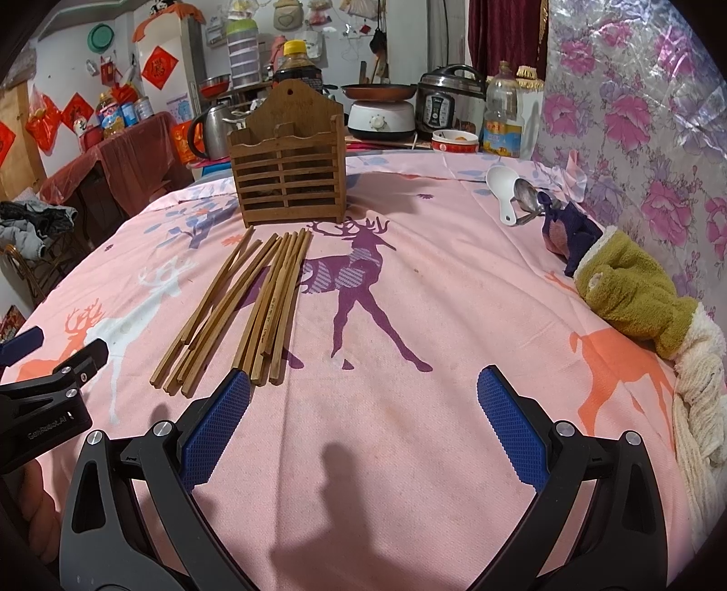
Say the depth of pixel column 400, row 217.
Roughly 13.5 inches.
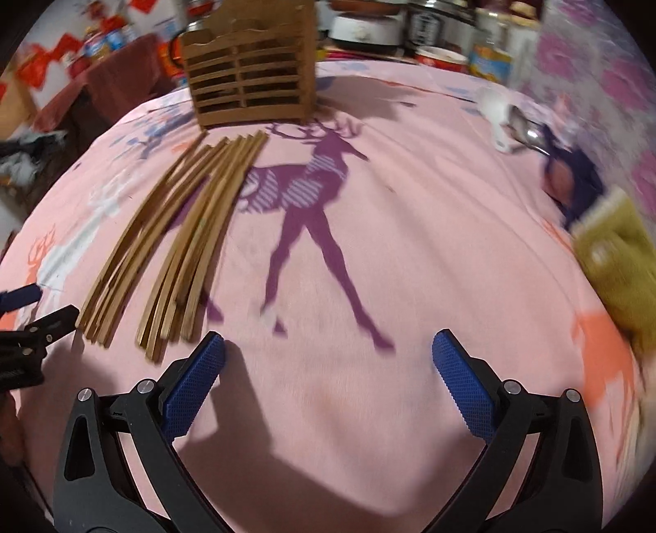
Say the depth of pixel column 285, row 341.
Roughly 4.4 inches.
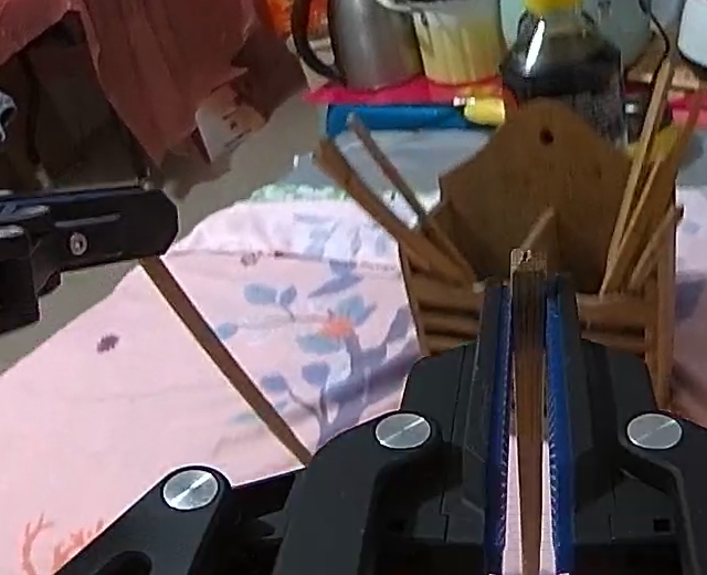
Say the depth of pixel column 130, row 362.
Roughly 22.9 inches.
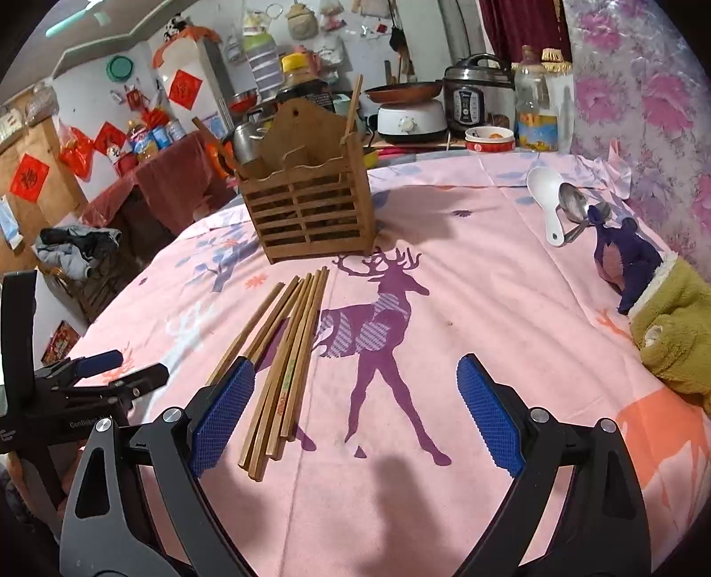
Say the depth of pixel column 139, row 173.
Roughly 45.6 inches.
